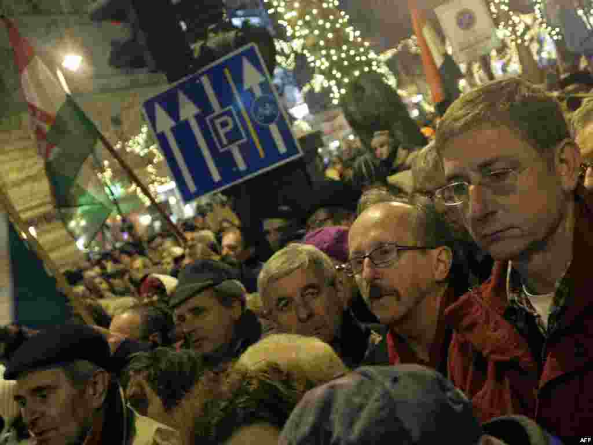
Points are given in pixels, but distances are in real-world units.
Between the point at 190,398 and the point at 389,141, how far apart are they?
588 cm

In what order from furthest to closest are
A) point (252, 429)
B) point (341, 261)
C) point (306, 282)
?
point (341, 261)
point (306, 282)
point (252, 429)

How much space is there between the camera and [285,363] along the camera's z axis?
199 cm

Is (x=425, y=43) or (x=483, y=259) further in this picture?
(x=425, y=43)

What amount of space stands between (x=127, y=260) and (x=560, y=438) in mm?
11420

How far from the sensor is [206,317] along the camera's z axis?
4.06 meters

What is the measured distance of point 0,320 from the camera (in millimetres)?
5312

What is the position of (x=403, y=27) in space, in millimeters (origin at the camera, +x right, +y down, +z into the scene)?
(4476, -8163, 26531)

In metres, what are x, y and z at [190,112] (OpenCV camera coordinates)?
(-0.93, -0.97, 5.57)

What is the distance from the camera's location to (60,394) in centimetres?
298

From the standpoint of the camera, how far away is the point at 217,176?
5.59 metres

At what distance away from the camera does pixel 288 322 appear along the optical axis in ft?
10.9

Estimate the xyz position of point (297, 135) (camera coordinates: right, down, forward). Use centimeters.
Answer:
(1, -103, 747)

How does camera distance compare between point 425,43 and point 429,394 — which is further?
point 425,43

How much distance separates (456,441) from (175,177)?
4.99 meters

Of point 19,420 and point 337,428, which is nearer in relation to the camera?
point 337,428

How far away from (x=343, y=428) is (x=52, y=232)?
22.4 metres

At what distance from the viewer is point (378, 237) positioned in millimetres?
2574

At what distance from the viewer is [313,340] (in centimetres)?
218

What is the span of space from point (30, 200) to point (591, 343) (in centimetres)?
2262

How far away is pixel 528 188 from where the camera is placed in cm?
174

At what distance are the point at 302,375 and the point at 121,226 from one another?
24.3 meters

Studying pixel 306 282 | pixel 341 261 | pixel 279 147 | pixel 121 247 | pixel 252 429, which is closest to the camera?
pixel 252 429
